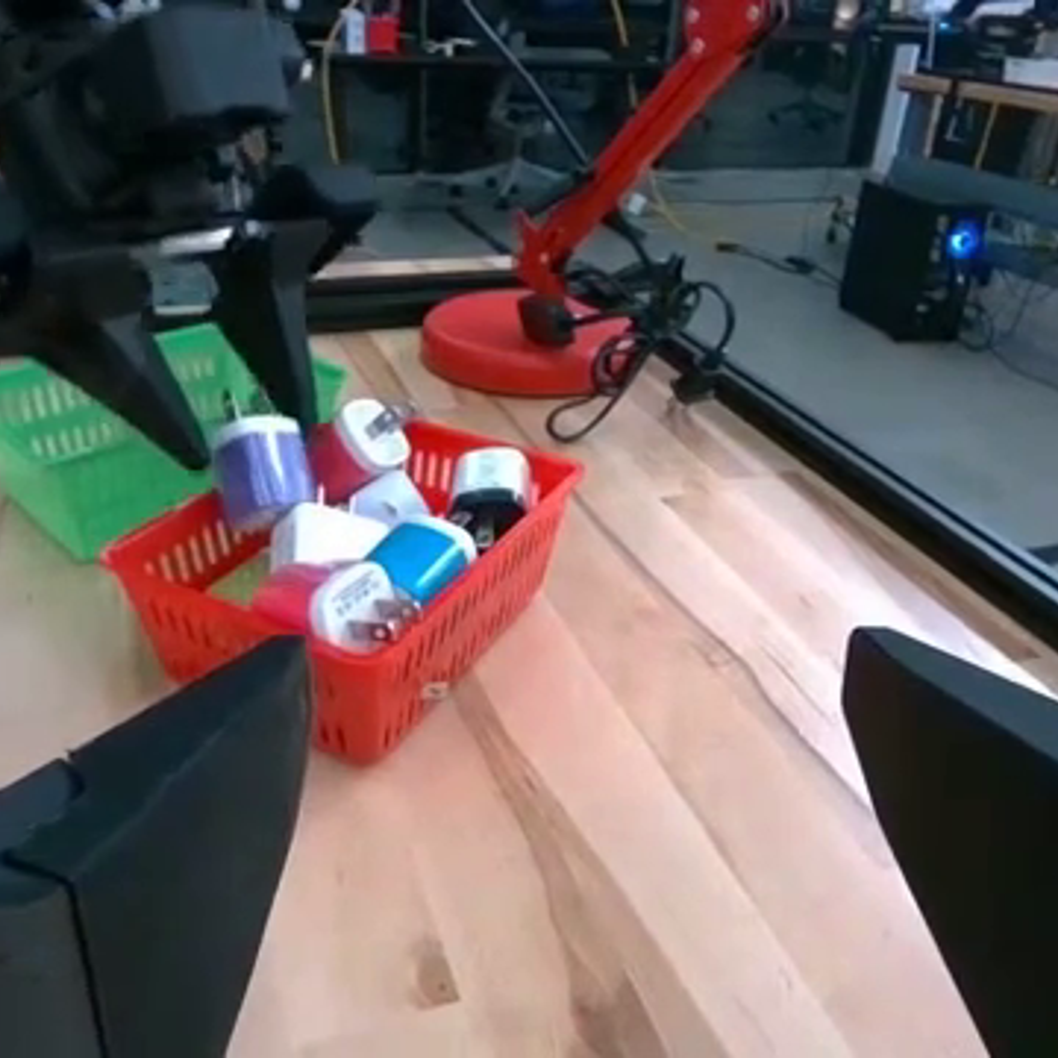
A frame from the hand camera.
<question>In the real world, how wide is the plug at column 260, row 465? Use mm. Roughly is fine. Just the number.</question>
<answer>36</answer>
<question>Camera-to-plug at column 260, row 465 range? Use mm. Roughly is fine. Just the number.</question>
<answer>337</answer>
